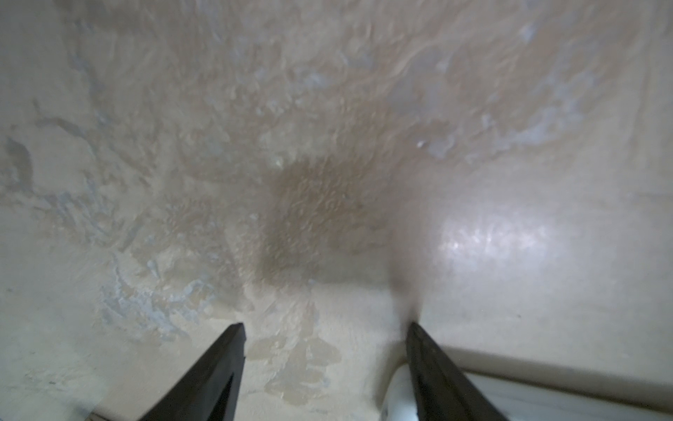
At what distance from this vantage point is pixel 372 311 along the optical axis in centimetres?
9.3

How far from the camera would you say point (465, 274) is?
79 mm

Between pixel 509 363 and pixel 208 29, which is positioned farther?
pixel 509 363

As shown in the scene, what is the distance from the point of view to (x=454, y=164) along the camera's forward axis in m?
0.065

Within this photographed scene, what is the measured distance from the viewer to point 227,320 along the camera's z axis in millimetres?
109

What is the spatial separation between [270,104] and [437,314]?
0.089 metres

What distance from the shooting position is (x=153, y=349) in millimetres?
130

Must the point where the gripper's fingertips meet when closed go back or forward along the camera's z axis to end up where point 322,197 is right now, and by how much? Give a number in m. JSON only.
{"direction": "back", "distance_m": 0.018}

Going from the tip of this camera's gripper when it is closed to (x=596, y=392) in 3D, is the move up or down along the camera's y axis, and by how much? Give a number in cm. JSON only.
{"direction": "down", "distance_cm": 1.8}

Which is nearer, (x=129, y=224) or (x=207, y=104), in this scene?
(x=207, y=104)

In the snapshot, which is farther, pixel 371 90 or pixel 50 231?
pixel 50 231

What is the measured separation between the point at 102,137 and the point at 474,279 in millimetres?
132

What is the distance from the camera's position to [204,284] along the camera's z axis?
10.1 centimetres

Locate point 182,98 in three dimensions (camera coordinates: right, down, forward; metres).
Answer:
(-0.041, -0.029, 0.069)

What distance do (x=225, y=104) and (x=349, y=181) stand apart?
42 mm

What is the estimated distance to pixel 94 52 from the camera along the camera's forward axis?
67 mm

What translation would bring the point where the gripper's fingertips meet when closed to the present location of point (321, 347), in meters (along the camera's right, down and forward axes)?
(0.000, 0.010, 0.013)

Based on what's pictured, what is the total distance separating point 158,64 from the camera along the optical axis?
0.217 feet

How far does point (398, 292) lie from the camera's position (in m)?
0.087

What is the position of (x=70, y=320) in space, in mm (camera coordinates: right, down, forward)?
(-139, 61, 130)

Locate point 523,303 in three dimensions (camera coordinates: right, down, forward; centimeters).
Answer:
(6.8, 3.2, 8.0)

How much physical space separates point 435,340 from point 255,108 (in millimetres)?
103

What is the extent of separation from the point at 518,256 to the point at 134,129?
0.416ft

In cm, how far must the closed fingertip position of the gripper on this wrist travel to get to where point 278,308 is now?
2.1

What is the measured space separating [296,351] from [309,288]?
0.039 m
